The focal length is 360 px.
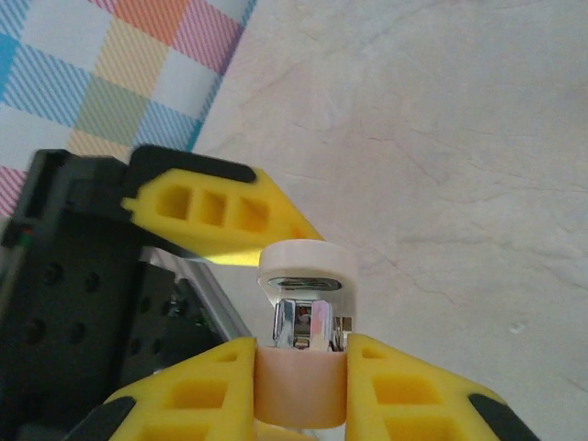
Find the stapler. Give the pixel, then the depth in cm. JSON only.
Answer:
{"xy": [299, 390], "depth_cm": 7.6}

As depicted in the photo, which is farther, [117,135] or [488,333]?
[117,135]

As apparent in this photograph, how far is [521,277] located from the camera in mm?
208

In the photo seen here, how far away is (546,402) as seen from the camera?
0.613ft

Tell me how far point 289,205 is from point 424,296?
17.3 cm

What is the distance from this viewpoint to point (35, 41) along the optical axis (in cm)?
47.7

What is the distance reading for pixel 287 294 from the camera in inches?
3.79

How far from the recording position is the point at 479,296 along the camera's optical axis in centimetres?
22.2

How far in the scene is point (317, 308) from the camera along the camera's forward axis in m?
0.09

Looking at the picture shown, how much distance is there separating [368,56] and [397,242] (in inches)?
7.23

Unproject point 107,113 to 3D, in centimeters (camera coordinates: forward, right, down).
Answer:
(55.8, -28.5, -16.9)

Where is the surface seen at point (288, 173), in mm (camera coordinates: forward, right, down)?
(392, -2, -53)

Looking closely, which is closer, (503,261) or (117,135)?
(503,261)

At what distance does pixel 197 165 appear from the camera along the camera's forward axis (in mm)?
113

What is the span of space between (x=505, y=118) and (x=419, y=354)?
16.6 centimetres

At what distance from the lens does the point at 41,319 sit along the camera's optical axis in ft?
0.33

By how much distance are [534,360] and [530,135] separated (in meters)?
0.13
